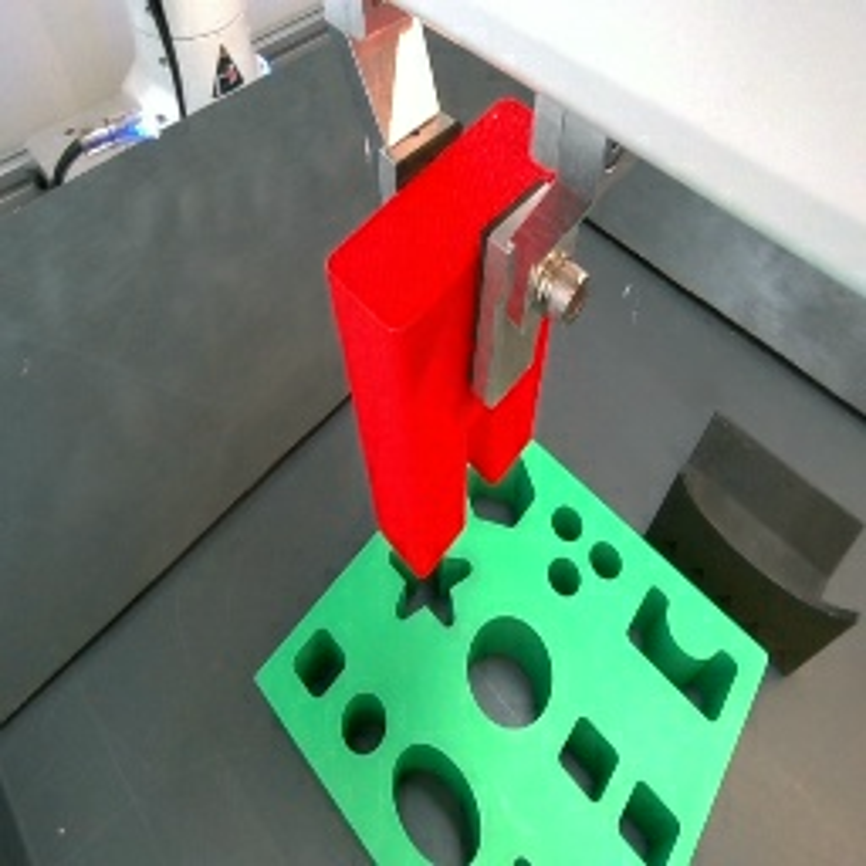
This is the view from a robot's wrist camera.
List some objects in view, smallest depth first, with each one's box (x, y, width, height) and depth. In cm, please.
green shape sorting board: [257, 443, 511, 423]; 32.0 cm
black curved block: [646, 416, 217, 257]; 41.9 cm

